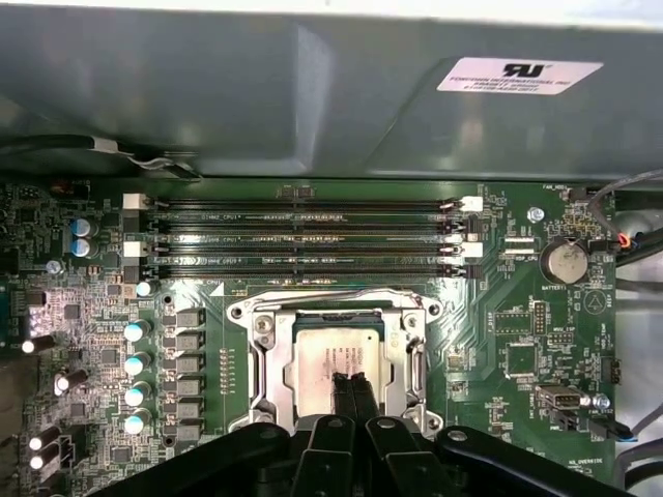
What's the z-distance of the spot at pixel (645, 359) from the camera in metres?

0.227

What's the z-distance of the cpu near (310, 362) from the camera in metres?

0.191

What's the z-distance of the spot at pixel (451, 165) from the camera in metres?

0.180

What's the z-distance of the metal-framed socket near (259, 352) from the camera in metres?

0.191

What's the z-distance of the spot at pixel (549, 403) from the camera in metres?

0.202

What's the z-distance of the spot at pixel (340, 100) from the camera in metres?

0.105

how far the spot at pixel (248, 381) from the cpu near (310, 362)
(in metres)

0.032

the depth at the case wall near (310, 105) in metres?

0.112

